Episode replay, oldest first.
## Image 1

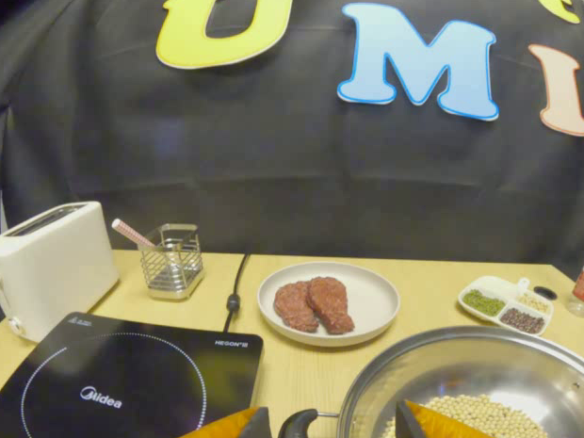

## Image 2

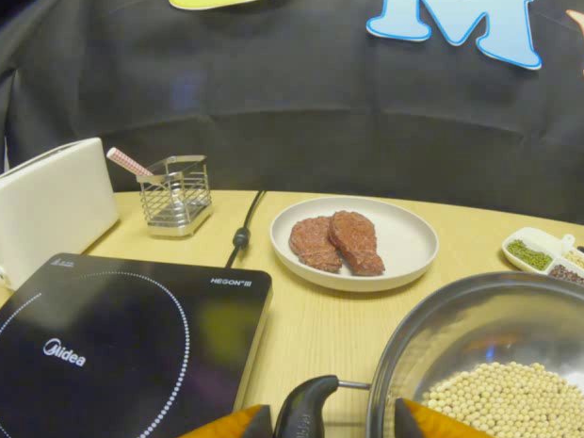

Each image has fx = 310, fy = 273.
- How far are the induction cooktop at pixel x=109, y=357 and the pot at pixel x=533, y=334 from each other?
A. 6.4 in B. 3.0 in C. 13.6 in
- C.
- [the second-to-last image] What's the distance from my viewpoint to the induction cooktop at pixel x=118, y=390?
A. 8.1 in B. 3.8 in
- A.
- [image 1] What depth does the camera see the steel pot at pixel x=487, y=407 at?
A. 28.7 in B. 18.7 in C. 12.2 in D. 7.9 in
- D.
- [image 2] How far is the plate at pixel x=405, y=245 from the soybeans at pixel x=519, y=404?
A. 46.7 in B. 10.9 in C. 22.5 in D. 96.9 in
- B.
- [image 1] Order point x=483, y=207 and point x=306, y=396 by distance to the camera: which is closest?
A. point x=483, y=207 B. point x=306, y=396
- B.
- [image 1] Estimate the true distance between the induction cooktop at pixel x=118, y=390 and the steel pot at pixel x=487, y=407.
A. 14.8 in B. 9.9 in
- A.
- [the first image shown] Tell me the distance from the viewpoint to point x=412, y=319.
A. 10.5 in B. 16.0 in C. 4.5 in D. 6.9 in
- B.
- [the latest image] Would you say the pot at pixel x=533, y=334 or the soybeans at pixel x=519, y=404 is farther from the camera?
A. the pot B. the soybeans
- A.
